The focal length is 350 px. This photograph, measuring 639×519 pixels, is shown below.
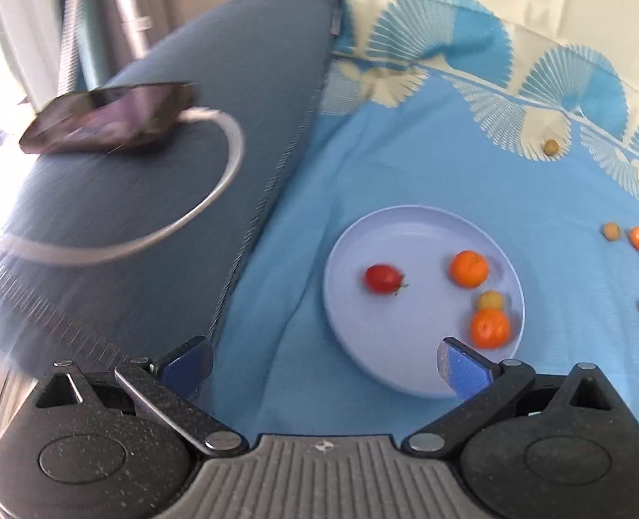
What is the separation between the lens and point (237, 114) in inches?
10.36

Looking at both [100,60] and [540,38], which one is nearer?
[540,38]

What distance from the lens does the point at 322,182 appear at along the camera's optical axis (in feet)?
1.232

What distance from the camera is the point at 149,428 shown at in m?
0.060

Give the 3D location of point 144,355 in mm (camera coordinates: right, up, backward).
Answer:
(-99, -54, -172)

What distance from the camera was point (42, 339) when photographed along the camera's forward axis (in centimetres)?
13.1

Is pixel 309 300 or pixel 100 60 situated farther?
pixel 100 60

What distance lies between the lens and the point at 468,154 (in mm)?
419

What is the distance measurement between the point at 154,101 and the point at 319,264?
0.202m

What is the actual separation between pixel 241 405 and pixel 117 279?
14.5cm

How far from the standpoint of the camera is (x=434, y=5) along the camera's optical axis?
42.0 centimetres

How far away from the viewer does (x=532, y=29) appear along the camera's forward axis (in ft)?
1.319

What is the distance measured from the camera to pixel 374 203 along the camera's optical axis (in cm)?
37.3

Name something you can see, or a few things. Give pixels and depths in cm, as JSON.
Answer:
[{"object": "plate", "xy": [411, 234], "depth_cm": 34.0}, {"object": "cloth", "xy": [430, 169], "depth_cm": 40.3}]

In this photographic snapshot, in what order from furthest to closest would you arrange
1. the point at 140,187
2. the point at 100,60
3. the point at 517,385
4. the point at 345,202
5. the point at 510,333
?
the point at 100,60 → the point at 345,202 → the point at 510,333 → the point at 140,187 → the point at 517,385

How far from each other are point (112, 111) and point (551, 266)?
17.94 inches

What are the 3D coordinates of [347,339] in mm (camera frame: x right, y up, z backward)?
(22, -65, -276)

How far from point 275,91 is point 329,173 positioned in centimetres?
11.4
